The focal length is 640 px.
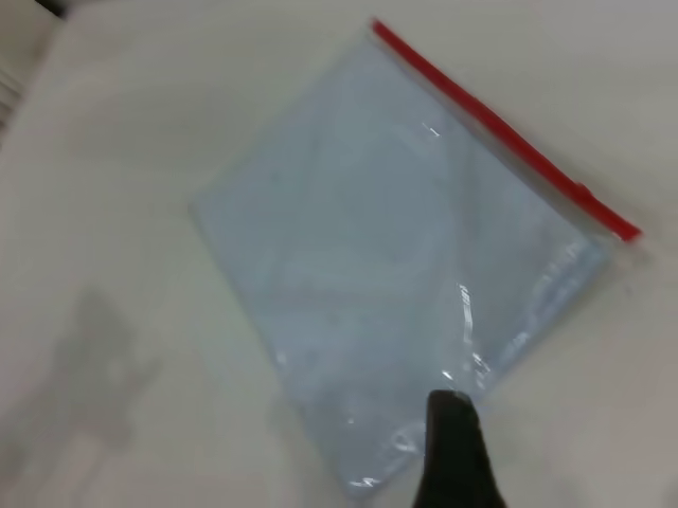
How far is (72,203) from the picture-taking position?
24.20 inches

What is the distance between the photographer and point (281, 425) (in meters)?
0.396

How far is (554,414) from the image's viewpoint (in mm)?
310

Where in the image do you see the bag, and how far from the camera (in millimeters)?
(403, 243), 391 millimeters

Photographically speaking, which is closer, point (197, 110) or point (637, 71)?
point (637, 71)

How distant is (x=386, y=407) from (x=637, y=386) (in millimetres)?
128

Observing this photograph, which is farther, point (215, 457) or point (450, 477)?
point (215, 457)

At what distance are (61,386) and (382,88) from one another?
347mm

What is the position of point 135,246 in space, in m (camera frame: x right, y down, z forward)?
(-0.167, -0.011, 0.545)

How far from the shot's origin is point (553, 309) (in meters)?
0.329

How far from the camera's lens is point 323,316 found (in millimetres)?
406

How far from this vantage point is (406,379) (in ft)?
1.181

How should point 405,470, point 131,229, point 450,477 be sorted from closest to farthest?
point 450,477 < point 405,470 < point 131,229

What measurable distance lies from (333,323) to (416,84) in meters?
0.171

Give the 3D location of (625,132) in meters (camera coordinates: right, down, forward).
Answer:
(0.155, -0.068, 0.346)

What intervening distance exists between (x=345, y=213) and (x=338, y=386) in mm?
114

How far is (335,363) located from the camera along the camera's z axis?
0.389 meters

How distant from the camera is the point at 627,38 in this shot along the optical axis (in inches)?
14.44

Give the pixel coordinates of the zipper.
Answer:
(498, 128)
